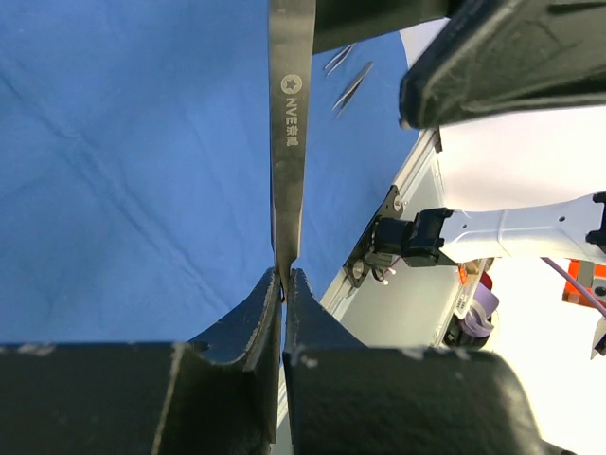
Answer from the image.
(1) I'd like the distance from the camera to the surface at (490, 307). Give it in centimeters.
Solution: 143.1
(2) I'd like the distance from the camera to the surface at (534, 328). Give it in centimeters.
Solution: 208.1
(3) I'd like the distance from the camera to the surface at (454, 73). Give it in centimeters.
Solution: 8.5
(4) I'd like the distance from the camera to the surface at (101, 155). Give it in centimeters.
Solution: 29.3
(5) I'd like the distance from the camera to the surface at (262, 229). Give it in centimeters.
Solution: 43.9
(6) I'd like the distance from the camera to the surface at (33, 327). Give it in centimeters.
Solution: 27.2
